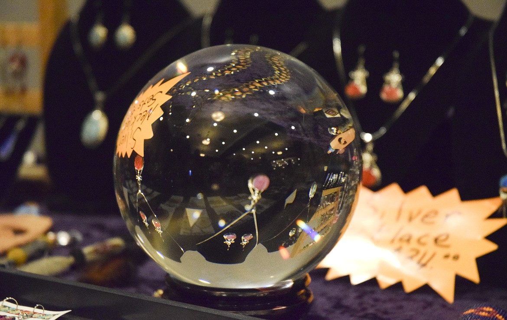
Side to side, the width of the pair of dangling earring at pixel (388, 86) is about 5 cm.
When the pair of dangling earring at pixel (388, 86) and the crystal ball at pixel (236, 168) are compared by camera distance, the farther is the pair of dangling earring.
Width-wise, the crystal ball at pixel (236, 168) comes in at 15 cm.
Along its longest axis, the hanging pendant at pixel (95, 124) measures 5 cm.
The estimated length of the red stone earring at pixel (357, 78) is 5 cm.
